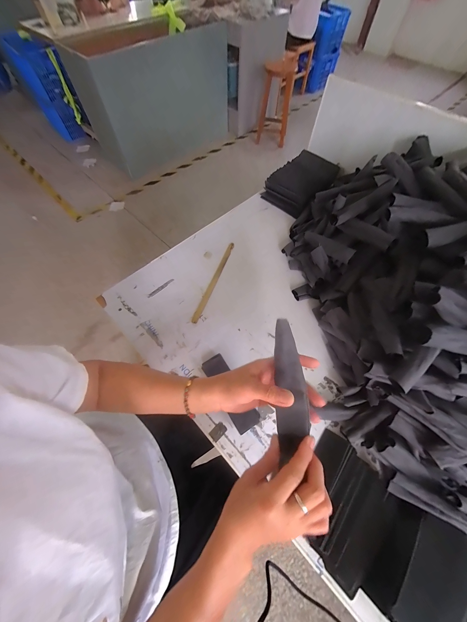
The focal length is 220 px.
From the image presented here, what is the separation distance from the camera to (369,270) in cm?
47.7

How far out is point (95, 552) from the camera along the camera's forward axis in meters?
0.211

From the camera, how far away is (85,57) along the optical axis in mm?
1479

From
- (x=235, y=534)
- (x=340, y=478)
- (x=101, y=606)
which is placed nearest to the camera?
(x=101, y=606)

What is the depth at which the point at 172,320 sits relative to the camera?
54.1 centimetres

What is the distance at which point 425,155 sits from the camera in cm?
57.7

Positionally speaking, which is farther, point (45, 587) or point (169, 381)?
point (169, 381)

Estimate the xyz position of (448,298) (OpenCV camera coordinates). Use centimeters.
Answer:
(28.4, -1.7, 29.5)

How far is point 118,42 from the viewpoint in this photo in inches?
55.69

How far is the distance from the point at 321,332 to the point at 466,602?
425 mm

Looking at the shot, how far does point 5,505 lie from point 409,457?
1.730 feet

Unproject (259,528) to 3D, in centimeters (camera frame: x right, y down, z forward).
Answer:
(2.8, 23.6, 24.2)

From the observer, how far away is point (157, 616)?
0.264 metres

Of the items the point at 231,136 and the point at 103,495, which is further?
the point at 231,136

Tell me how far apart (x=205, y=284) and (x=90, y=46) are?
204.8 centimetres

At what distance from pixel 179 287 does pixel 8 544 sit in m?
0.481

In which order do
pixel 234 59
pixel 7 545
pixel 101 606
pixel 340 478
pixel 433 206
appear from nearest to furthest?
pixel 7 545 → pixel 101 606 → pixel 340 478 → pixel 433 206 → pixel 234 59

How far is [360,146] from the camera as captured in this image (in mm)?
674

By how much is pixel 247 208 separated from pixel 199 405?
62.6cm

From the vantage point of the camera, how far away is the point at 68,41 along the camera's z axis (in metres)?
1.374

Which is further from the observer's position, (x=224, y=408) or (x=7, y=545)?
(x=224, y=408)

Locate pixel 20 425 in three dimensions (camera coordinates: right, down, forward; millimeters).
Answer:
(-195, 105, 205)

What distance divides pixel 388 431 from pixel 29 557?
0.493 meters
